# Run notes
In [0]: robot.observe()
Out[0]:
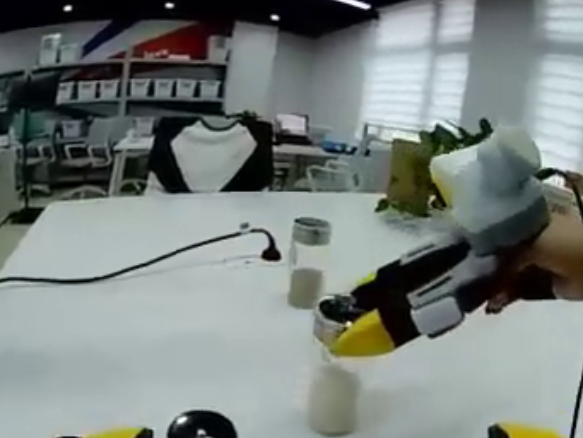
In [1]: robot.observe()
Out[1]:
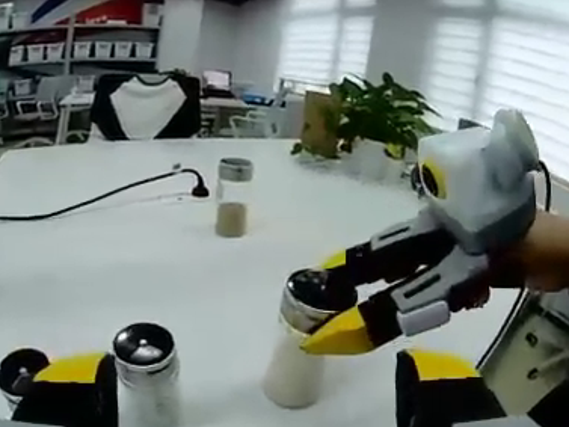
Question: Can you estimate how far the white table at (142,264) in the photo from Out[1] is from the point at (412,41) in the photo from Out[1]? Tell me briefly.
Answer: Straight line: 2.93 metres.

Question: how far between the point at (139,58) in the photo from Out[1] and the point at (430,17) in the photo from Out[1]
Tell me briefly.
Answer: They're about 4.01 metres apart.

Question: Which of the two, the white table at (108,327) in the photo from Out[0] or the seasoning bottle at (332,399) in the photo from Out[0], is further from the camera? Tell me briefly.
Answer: The white table, it's more distant.

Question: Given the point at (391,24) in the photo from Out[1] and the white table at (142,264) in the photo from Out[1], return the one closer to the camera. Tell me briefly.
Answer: The closer one is the white table at (142,264) in the photo from Out[1].

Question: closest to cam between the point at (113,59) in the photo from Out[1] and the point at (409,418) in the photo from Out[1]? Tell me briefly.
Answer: The point at (409,418) in the photo from Out[1] is closer.

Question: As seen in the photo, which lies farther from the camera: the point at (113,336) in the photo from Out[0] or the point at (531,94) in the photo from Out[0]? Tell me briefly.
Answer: The point at (531,94) in the photo from Out[0].

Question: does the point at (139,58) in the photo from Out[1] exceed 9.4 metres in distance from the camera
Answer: no

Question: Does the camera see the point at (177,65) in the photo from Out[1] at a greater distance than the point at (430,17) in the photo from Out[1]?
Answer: yes

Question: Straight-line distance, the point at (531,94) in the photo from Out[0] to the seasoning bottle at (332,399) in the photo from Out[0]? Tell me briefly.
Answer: Straight line: 2.82 metres.

